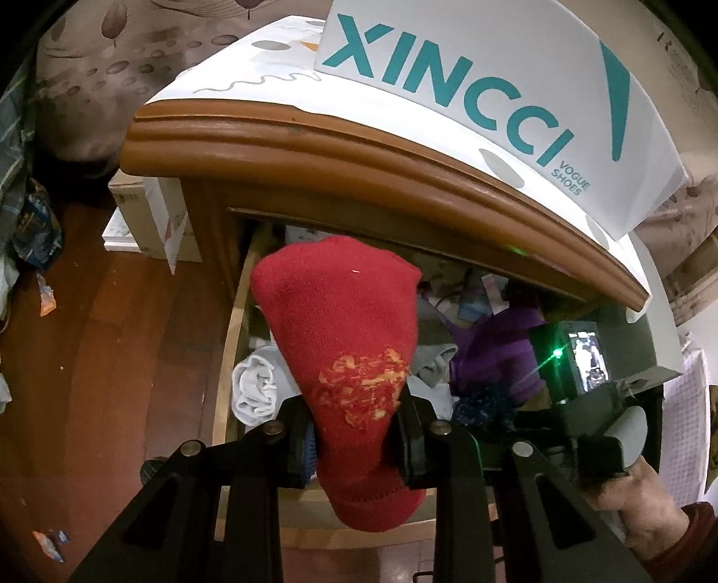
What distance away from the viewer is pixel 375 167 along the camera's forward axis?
0.332 ft

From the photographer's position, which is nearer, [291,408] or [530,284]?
[291,408]

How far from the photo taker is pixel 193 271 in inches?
20.46

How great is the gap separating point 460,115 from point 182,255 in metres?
0.568

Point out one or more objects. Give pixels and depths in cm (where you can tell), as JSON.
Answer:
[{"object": "cardboard box", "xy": [148, 215]}, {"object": "white XINCCI shoe box", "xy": [494, 90], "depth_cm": 10.7}, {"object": "purple bra", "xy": [503, 354], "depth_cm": 25.8}, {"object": "white garment", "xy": [256, 390], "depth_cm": 17.9}, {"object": "dark blue speckled garment", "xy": [483, 404]}, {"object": "red sock", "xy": [346, 323], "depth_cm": 8.4}]

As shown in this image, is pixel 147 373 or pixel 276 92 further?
pixel 147 373

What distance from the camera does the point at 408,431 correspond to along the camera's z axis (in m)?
0.076

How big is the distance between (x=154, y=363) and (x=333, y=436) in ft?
1.714

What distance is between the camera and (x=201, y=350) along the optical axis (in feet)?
1.525

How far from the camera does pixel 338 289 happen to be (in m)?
0.086

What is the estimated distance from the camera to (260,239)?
0.775 ft

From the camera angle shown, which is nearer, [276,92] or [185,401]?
[276,92]

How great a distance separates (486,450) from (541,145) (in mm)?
176

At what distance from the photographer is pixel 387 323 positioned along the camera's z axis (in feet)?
0.289

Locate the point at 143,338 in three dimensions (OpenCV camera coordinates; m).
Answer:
(-0.433, 0.065, 0.432)

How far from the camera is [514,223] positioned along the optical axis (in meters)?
0.120

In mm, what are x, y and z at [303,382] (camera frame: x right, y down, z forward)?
(-18, 25, 86)

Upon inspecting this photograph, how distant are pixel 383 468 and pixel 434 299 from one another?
0.273m
